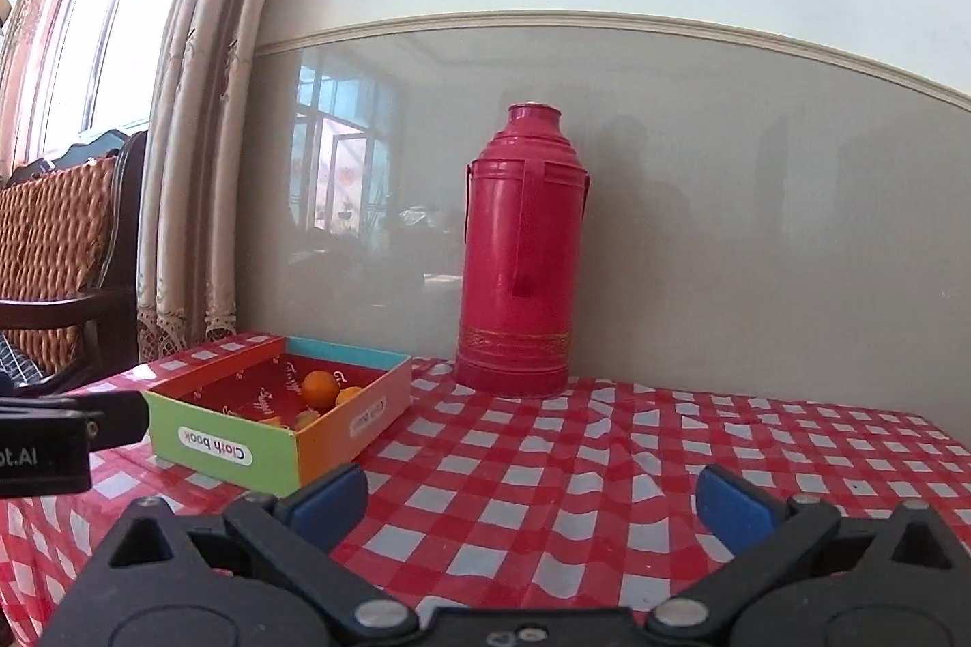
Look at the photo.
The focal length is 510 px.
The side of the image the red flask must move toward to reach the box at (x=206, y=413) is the left.
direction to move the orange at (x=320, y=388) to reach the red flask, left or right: right
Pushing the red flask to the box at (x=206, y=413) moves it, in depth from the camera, closer
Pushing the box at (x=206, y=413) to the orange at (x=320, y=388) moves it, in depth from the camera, farther
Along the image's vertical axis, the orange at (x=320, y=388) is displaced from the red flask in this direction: down.
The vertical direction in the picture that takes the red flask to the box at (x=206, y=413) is down.
